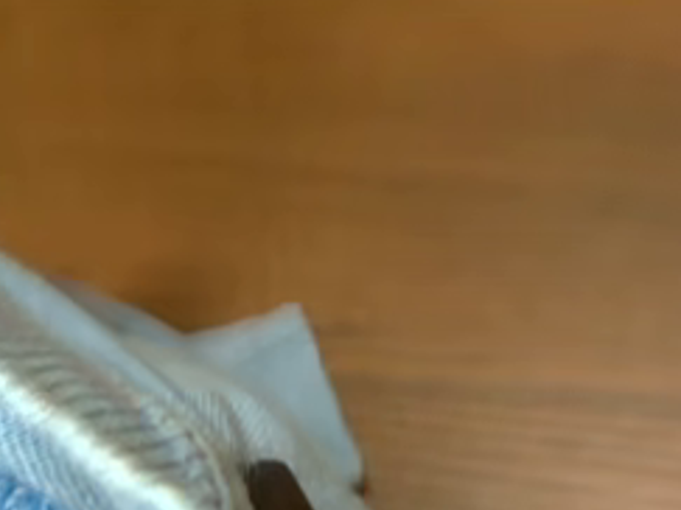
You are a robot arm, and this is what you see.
Estimate the distance between the camera and the surface at x=435, y=217. (in cm) Roughly is fine. Just the number. 50
please estimate depth for the surface at x=587, y=446
(in cm) Roughly is fine. Just the number. 43
What's the as-the-crow-flies distance from the surface at x=374, y=276 to the surface at x=410, y=332? (in cm) Roughly is fine. Just the number. 4
Which one is less deep in the scene, the surface at x=180, y=191 or the surface at x=362, y=410? surface at x=362, y=410
Along the viewing direction, how far away is the surface at x=374, y=276? (in cm) Roughly is fine. Just the number. 50
